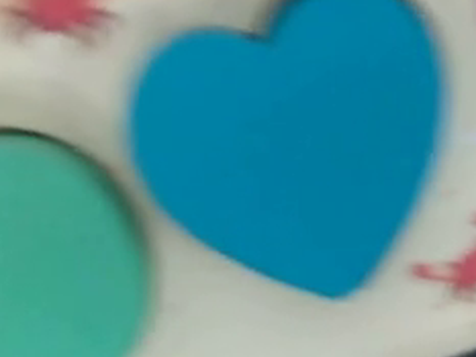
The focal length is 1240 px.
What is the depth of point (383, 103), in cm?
13.7
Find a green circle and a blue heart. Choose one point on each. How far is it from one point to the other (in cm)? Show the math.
Green circle: at (9, 274), depth ≈ 14.7 cm
Blue heart: at (293, 127), depth ≈ 13.9 cm
Offset in the image plane ≈ 3.7 cm
Depth offset = 14.7 - 13.9 = 0.8 cm
Straight-line distance = sqrt(offset in the image plane^2 + depth offset^2) = sqrt(3.7^2 + 0.8^2) = 3.8 cm
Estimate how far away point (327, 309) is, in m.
0.151
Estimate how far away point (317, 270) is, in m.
0.143
